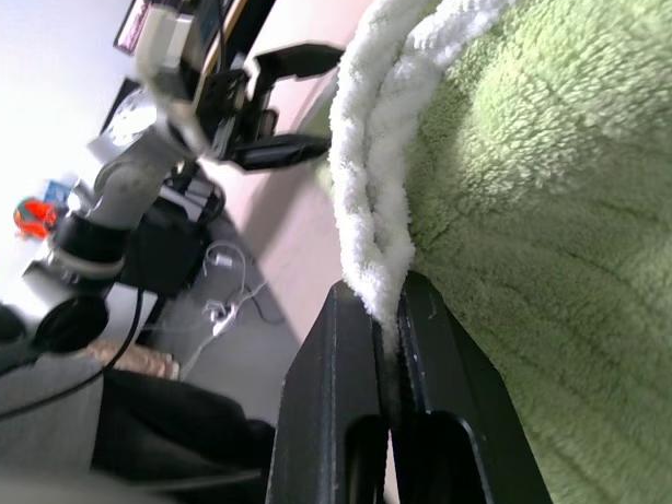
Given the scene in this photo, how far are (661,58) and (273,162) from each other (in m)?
0.238

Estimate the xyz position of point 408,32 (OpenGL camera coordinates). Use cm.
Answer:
(1.6, 4.8, -9.3)

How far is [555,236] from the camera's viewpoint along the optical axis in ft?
0.288

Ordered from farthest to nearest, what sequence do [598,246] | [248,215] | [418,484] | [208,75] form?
1. [248,215]
2. [208,75]
3. [598,246]
4. [418,484]

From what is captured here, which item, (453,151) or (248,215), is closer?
(453,151)

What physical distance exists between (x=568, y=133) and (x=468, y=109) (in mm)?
20

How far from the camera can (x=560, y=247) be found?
0.291 ft

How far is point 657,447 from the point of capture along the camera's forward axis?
0.267 ft

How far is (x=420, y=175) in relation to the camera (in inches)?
3.71

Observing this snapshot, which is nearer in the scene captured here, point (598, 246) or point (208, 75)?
point (598, 246)

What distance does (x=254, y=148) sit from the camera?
285mm

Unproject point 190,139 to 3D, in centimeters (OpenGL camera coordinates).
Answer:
(-10.2, 7.9, -30.3)

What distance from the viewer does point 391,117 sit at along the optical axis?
9.3 cm

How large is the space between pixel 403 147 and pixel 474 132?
15mm

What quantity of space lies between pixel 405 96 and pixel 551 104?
0.029 meters

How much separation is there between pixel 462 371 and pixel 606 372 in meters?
0.039

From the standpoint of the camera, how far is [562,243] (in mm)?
88

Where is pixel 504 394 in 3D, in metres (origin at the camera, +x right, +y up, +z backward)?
(0.025, -0.021, -0.063)

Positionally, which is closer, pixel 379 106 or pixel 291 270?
pixel 379 106

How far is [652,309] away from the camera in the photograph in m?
0.081

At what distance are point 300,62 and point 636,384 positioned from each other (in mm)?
290

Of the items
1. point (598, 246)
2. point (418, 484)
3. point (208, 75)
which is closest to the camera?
point (418, 484)

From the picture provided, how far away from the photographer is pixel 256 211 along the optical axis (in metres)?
0.398
